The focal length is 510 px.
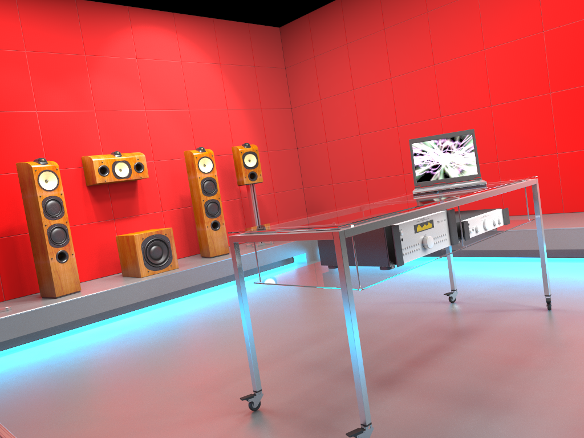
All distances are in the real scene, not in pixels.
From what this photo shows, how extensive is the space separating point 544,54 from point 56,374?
424 centimetres

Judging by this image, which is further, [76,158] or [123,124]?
[123,124]

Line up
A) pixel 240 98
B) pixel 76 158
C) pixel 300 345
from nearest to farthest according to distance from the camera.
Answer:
1. pixel 300 345
2. pixel 76 158
3. pixel 240 98

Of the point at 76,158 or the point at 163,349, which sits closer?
the point at 163,349

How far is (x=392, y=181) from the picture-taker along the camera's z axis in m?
5.40

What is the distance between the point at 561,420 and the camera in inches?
60.8

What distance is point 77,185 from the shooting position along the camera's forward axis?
175 inches

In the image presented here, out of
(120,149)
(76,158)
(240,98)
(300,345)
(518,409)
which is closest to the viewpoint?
(518,409)

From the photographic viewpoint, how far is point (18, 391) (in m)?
2.56

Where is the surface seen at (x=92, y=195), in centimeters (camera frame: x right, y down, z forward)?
(-179, -21, 453)

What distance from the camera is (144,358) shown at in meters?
2.80

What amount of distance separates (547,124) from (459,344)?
2713 millimetres

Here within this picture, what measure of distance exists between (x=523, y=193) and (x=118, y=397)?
145 inches

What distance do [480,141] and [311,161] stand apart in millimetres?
2161

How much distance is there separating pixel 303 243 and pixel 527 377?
345 centimetres

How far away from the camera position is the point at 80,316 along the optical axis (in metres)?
3.64

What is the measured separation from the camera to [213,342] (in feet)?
9.54

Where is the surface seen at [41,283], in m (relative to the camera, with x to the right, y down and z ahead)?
(-1.90, 0.49, 3.84)

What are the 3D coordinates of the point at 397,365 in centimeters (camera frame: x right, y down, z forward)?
(45, 63, 217)

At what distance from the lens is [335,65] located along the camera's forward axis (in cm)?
571

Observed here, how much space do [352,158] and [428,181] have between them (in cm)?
309

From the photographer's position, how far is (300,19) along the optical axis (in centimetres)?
596

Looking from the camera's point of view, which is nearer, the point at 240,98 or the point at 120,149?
the point at 120,149
